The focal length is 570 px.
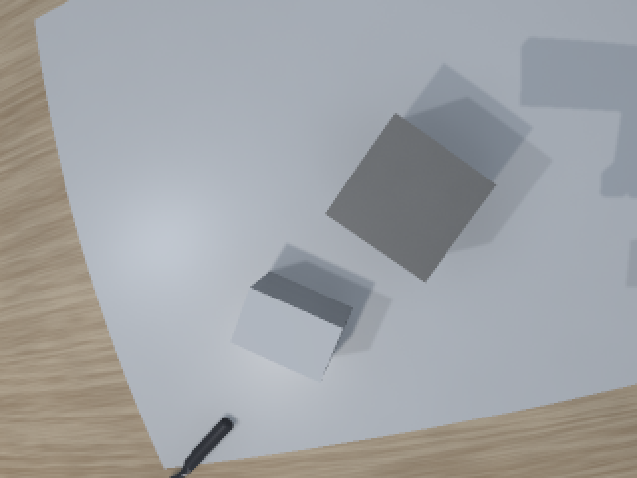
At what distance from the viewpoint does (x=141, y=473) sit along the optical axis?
0.945 ft

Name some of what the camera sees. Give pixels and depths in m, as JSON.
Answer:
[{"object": "block", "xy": [290, 326], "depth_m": 0.224}, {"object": "cube", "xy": [409, 197], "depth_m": 0.192}]

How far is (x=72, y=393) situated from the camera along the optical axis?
0.944ft

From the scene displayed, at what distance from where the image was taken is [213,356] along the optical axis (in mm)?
265

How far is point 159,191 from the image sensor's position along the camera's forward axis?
0.256 m

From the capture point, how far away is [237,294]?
25.7 centimetres
